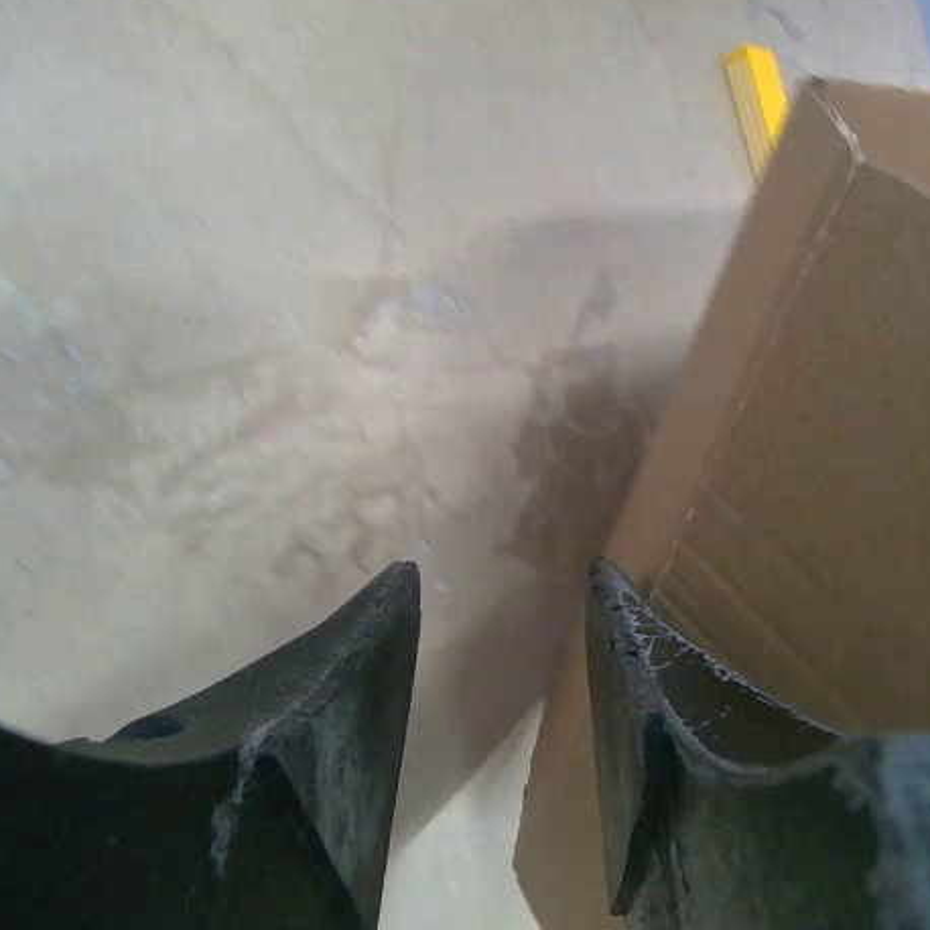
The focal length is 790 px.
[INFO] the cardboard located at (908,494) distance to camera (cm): 12
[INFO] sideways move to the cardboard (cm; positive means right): +6
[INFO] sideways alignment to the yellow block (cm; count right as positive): +11
